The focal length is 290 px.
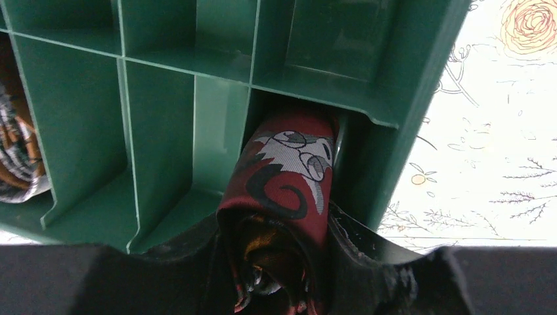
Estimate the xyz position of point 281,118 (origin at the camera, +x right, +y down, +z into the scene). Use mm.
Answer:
(0, -19, 130)

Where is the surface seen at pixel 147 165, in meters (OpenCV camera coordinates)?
(-0.075, 0.002, 0.158)

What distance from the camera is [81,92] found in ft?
0.527

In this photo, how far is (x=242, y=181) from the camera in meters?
0.097

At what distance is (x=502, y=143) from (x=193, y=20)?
0.198 m

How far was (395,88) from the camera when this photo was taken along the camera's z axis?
12.4 centimetres

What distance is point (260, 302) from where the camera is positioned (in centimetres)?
10.3

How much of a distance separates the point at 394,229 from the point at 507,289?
0.635ft

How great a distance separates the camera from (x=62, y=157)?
16.1cm

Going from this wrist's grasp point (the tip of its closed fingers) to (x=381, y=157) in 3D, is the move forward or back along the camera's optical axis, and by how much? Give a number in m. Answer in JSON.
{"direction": "back", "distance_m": 0.031}

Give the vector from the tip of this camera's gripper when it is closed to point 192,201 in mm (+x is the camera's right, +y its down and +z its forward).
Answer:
(-65, 12, 59)

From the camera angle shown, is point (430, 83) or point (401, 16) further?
point (401, 16)

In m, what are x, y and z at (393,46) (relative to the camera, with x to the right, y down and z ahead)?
(0.057, -0.058, 0.144)

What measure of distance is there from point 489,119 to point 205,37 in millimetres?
176

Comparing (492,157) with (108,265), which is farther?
(492,157)

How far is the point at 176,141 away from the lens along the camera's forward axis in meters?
0.182

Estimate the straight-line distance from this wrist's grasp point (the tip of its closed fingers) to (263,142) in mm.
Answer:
45

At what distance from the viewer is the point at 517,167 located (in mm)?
172

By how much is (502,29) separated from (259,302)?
17.6 cm

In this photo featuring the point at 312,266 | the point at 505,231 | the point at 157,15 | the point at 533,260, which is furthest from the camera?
the point at 505,231

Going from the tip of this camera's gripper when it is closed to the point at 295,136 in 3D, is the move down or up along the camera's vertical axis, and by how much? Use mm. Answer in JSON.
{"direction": "up", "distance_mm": 28}

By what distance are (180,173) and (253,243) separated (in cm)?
12.3

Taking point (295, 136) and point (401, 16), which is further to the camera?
point (401, 16)

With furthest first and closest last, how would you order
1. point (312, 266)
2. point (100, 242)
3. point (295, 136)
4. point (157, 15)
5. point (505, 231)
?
point (505, 231) → point (100, 242) → point (157, 15) → point (295, 136) → point (312, 266)

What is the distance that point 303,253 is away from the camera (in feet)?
0.294

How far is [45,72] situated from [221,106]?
0.093m

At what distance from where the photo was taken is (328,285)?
0.089 meters
